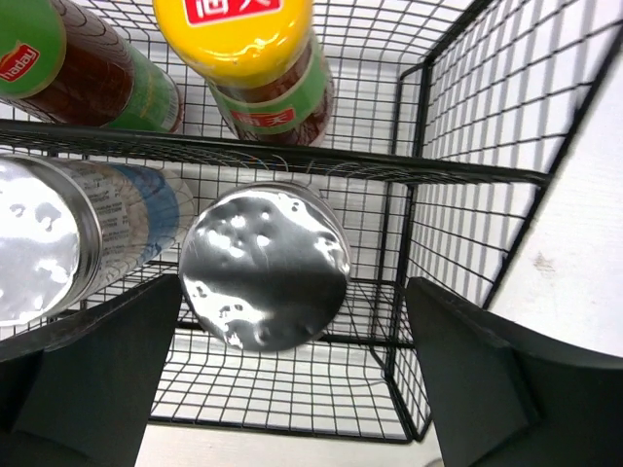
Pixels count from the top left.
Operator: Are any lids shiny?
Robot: Yes, the silver ones.
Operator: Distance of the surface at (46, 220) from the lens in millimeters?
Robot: 120
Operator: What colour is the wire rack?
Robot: Black.
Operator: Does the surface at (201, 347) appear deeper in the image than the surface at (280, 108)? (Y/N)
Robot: Y.
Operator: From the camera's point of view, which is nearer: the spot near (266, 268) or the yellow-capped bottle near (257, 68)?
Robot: yellow-capped bottle
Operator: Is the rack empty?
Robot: No, it is holding several containers.
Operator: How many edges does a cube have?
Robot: Twelve edges.
